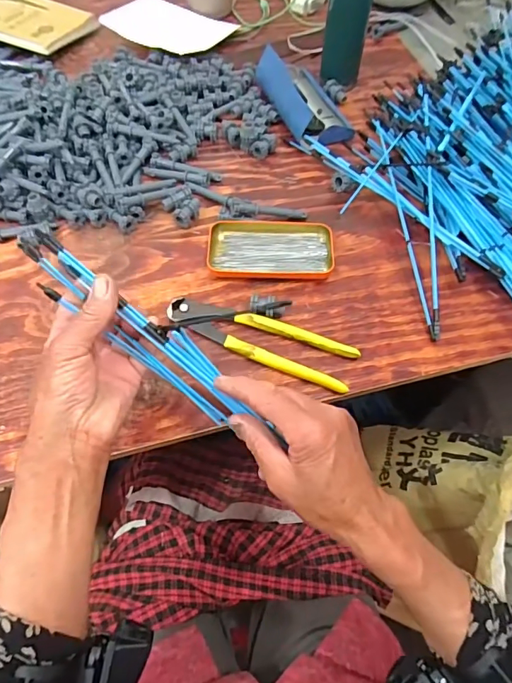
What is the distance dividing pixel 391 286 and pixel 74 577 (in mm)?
423

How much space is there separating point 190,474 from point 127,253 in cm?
32.0

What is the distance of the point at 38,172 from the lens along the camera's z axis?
0.58 metres

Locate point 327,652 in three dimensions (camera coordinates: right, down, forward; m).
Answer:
(0.079, 0.347, 0.506)

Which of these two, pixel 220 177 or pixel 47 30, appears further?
pixel 47 30

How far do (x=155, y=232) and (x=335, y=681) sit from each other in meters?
0.54

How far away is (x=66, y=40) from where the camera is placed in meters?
0.76

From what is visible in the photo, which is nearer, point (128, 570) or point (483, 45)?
point (128, 570)

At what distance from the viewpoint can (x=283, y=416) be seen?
0.32 metres

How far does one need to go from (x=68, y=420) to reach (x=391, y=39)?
0.88m

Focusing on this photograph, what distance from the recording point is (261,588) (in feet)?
1.75

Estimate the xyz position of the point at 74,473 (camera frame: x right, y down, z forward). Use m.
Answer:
(-0.124, 0.090, 0.310)

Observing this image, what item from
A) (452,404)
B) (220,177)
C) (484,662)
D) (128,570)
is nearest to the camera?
(484,662)

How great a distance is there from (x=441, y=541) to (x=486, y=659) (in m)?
0.50

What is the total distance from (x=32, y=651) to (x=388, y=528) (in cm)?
24.4

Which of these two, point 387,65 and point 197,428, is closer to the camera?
point 197,428

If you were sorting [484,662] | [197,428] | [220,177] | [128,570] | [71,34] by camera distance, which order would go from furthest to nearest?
[71,34] > [220,177] > [128,570] > [197,428] > [484,662]

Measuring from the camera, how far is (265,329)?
48.4 cm

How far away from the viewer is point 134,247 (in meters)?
0.56

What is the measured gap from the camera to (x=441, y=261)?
0.54 metres

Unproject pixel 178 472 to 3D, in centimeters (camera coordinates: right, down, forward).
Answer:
(-11.1, 18.8, 65.1)

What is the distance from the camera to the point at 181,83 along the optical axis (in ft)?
2.24

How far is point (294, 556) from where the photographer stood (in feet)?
1.87
